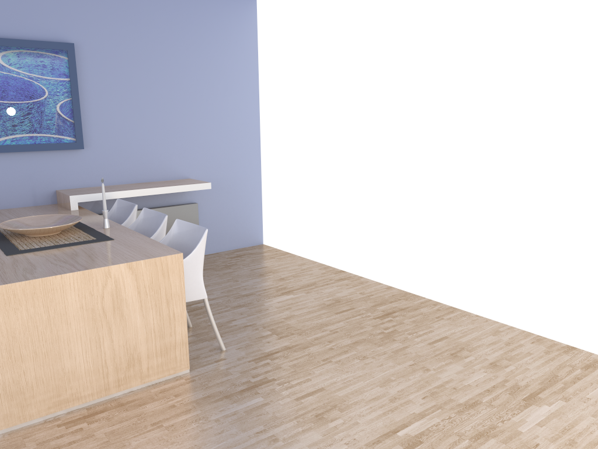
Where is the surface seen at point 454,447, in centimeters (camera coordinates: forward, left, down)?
(231, -69, 99)

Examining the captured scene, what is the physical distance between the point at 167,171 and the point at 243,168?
35.4 inches

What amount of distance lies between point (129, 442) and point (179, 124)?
3.50 meters

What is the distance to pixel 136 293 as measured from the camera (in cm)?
275

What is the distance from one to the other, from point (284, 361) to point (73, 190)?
2.61 m

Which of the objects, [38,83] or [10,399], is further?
[38,83]

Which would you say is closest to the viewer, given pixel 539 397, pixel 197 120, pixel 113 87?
pixel 539 397

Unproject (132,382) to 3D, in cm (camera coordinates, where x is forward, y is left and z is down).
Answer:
(281, 90, 86)

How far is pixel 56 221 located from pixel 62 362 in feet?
4.33

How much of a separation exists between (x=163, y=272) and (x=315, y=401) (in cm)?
107

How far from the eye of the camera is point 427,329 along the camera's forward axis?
141 inches

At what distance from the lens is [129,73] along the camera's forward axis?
4.84 metres

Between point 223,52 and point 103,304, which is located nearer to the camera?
point 103,304

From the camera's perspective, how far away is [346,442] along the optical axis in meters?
2.35

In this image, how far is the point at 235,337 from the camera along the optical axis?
349 cm

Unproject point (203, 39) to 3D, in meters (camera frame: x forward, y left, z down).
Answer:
(5.23, 0.96, -1.87)

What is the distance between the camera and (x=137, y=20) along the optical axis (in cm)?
481

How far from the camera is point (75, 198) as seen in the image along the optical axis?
14.0ft

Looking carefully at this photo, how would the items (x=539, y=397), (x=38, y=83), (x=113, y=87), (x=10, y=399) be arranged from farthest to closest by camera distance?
(x=113, y=87) → (x=38, y=83) → (x=539, y=397) → (x=10, y=399)

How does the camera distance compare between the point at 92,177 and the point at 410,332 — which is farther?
the point at 92,177

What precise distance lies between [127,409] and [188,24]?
3.83 m

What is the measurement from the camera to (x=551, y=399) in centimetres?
268

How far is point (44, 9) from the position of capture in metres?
4.34
